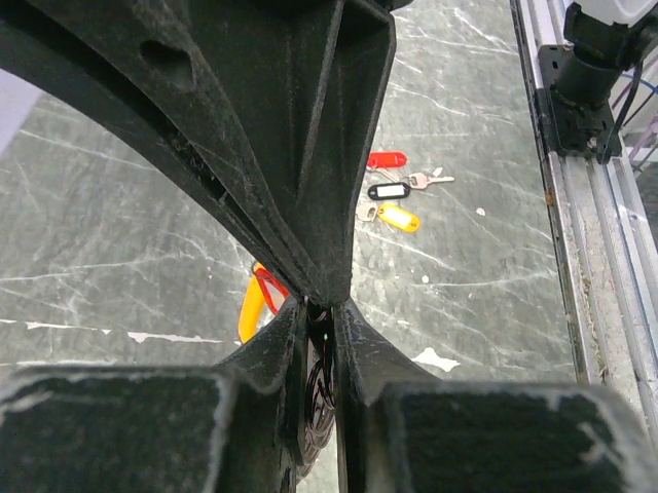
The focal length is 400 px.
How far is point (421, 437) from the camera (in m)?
0.03
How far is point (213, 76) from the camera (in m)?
0.07
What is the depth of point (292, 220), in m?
0.10
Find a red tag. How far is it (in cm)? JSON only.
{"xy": [380, 159], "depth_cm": 49.2}
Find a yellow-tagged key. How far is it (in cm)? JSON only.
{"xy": [392, 215], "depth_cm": 45.1}
